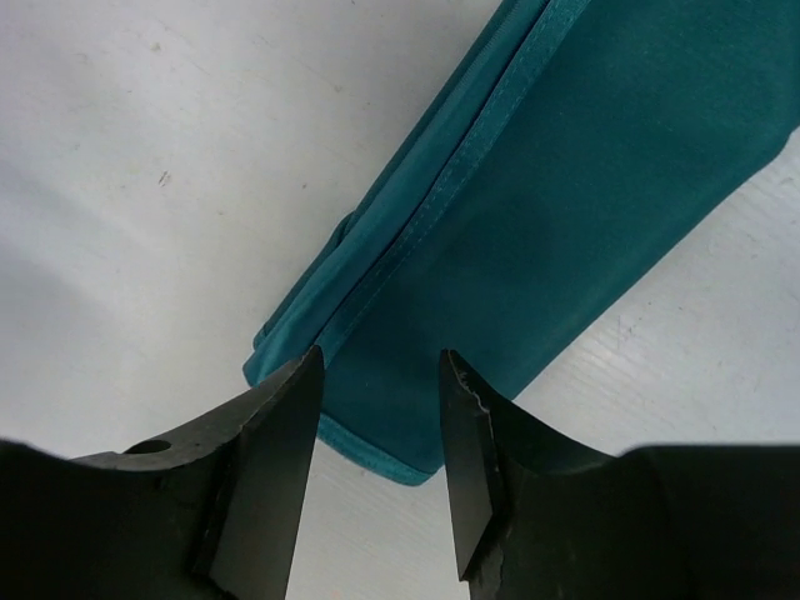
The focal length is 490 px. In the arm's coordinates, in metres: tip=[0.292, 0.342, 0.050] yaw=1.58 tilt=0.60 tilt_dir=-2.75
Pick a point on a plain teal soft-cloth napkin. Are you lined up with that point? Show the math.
Plain teal soft-cloth napkin: pixel (595, 124)
Going straight down, the gripper lands at: (397, 336)
Gap right in the picture ≈ 0.056 m
Gap up in the picture ≈ 0.069 m
Picture right, in the arm's axes = (cos(yaw), sin(yaw)) = (cos(1.58), sin(1.58)) = (-0.009, 1.000)
Picture up, in the arm's axes = (-sin(yaw), cos(yaw)) = (-1.000, -0.009)
Move = gap right · picture right + gap up · picture up = 0.056 · (-0.009, 1.000) + 0.069 · (-1.000, -0.009) = (-0.070, 0.055) m
New position = tip + move = (0.292, 0.342) + (-0.070, 0.055) = (0.222, 0.397) m
Distance to move = √((-0.070)² + 0.055²) = 0.089 m
Lined up (within 0.02 m)? 0.089 ≥ 0.02, so no
